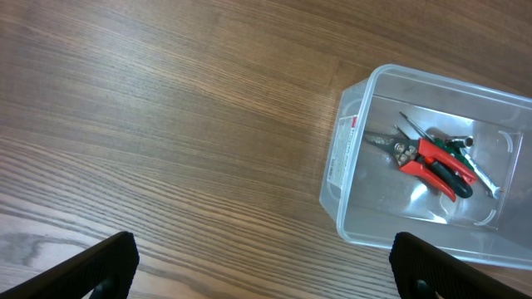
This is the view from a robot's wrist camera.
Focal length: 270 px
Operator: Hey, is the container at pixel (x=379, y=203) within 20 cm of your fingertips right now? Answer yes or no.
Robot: No.
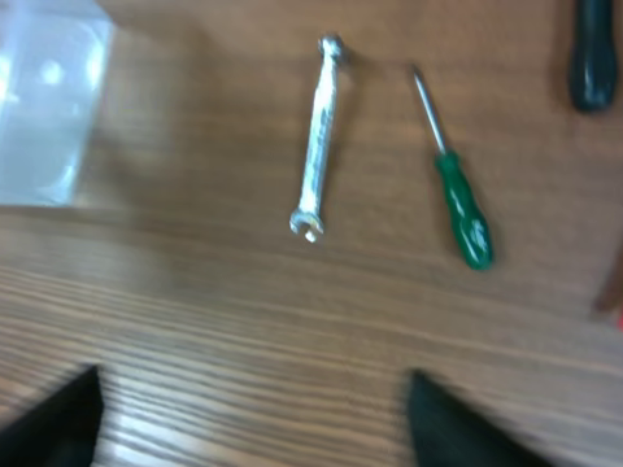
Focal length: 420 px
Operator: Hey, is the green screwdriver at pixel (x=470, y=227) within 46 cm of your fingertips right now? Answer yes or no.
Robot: Yes.
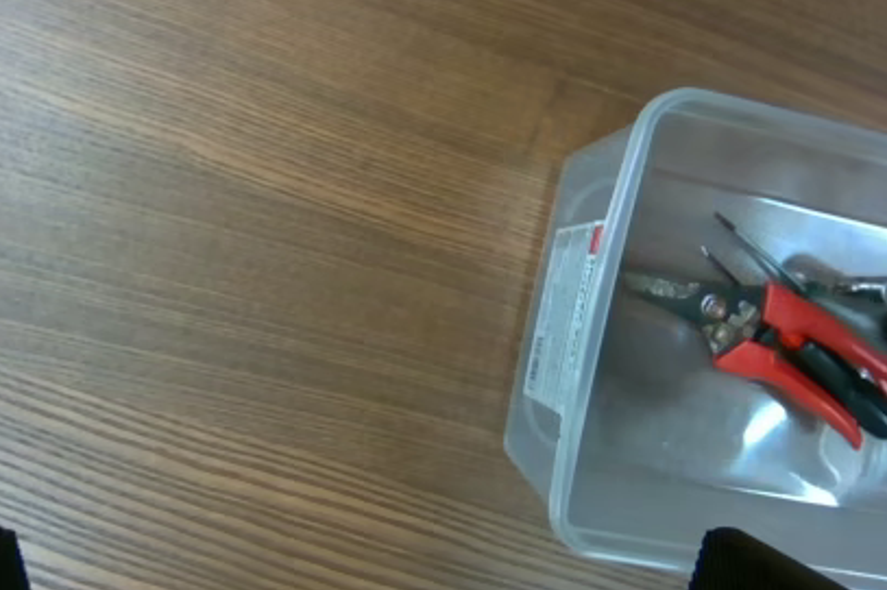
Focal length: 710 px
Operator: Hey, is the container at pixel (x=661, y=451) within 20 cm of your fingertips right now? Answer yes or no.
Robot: No.
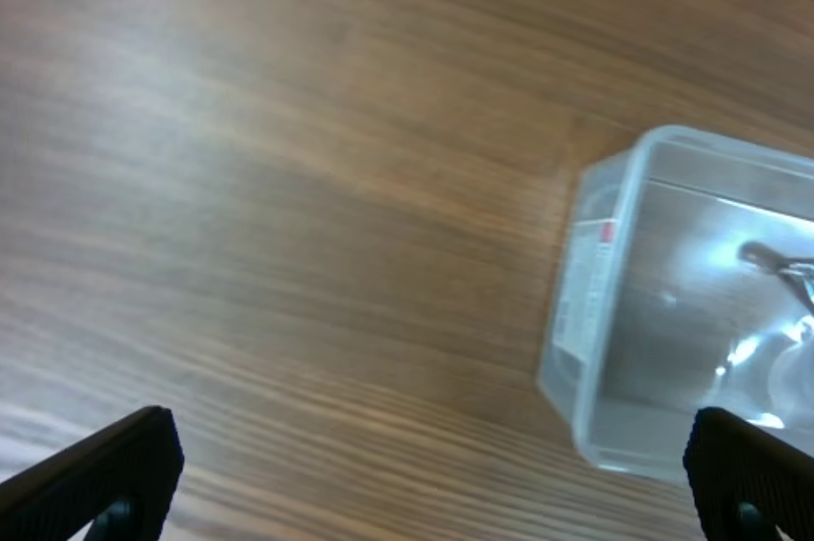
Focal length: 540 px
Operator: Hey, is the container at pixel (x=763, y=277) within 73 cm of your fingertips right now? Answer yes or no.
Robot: Yes.
